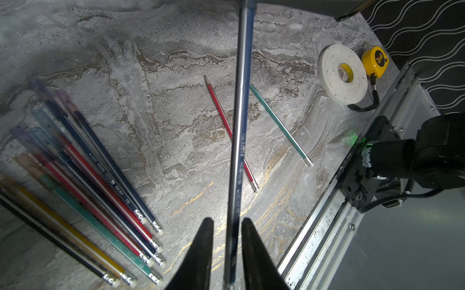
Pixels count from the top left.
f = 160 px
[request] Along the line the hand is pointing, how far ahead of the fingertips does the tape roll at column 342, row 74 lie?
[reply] 30 cm forward.
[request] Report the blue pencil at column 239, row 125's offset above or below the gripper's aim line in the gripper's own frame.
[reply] Go 6 cm up.
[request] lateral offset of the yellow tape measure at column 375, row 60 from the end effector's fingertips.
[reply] Close to 31 cm to the right.
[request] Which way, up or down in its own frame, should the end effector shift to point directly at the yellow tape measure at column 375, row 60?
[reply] You'd move up.
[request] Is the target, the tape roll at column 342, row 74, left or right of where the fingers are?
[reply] Right, judging by the image.
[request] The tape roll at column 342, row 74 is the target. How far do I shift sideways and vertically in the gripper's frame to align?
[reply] It's 24 cm to the right and 5 cm up in the gripper's frame.
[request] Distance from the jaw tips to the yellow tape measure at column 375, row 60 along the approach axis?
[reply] Around 31 cm to go.
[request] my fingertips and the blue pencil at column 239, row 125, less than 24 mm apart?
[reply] no
